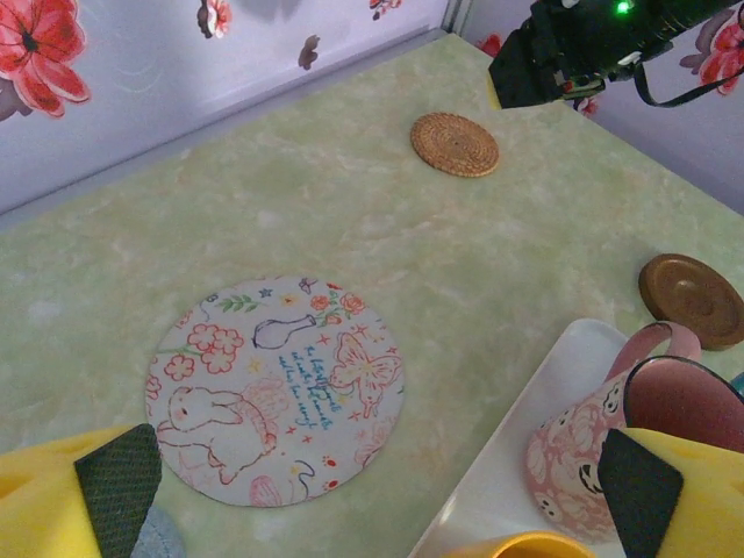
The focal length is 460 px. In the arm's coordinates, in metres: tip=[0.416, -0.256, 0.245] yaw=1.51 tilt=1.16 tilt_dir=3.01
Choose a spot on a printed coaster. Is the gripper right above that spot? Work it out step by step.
Printed coaster: at (276, 390)
Spot straight below the gripper: (309, 549)
Gap right in the picture ~ -0.034 m
Gap up in the picture ~ 0.097 m
Picture right, in the arm's axes = (cos(yaw), sin(yaw)) = (cos(1.51), sin(1.51)) = (0.061, 0.998)
Picture up, in the arm's axes = (-sin(yaw), cos(yaw)) = (-0.998, 0.061)
Move = gap right * picture right + gap up * picture up = -0.034 * (0.061, 0.998) + 0.097 * (-0.998, 0.061) = (-0.099, -0.028) m
Goal = tip + move = (0.416, -0.256) + (-0.099, -0.028) = (0.317, -0.284) m
Length of the move = sqrt((-0.099)**2 + (-0.028)**2) = 0.103 m
Lined up (within 0.02 m)? 0.103 >= 0.02, so no
